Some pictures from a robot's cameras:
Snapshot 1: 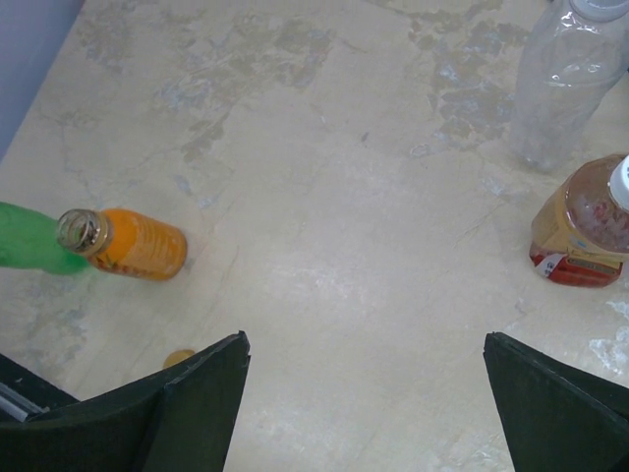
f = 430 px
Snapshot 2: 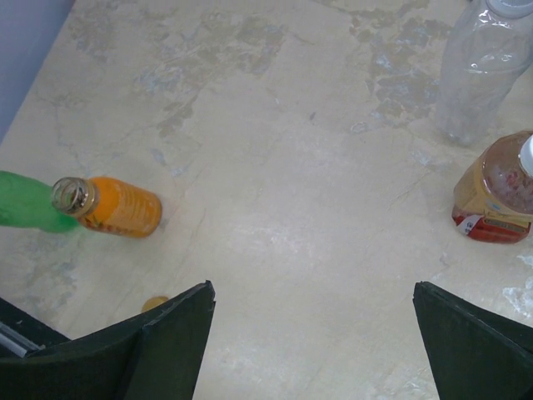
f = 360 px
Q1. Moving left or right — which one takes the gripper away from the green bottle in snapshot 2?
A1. right

